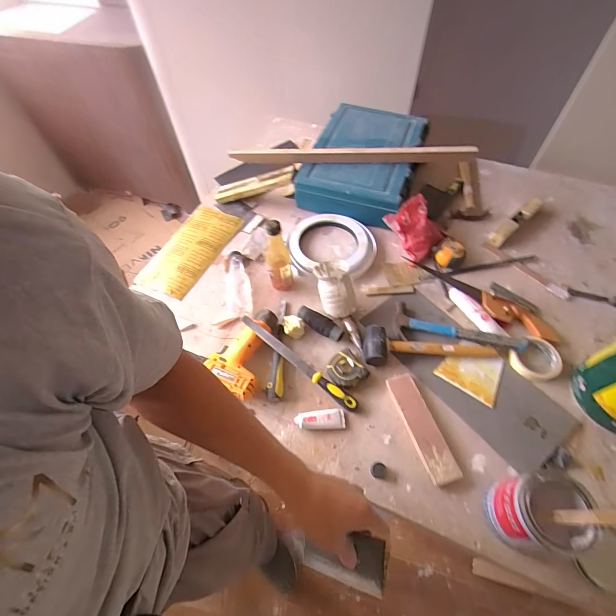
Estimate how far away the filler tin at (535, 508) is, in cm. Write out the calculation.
Edges: (484, 506), (596, 506)
Physical size parallel to the image plane ≈ 17.4 cm
Size in the image = 596 - 484 = 112 px
Focal length ≈ 340 px
Depth = focal length × physical size / size in the image = 340 × 17.4 / 112 = 52.8 cm
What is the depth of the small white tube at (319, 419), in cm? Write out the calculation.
Edges: (294, 421), (345, 418)
Physical size parallel to the image plane ≈ 10.0 cm
Size in the image = √((345 - 294)² + (421 - 418)²) = 51 px
Depth = focal length × physical size / size in the image = 340 × 10.0 / 51 = 66.7 cm
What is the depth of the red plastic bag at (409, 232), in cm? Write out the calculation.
Edges: (401, 204), (429, 255)
Physical size parallel to the image plane ≈ 14.7 cm
Size in the image = √((429 - 401)² + (255 - 204)²) = 58 px
Depth = focal length × physical size / size in the image = 340 × 14.7 / 58 = 86.2 cm
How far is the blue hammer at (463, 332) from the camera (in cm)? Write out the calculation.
Edges: (396, 313), (523, 350)
Physical size parallel to the image plane ≈ 29.0 cm
Size in the image = √((523 - 396)² + (350 - 313)²) = 132 px
Depth = focal length × physical size / size in the image = 340 × 29.0 / 132 = 74.7 cm
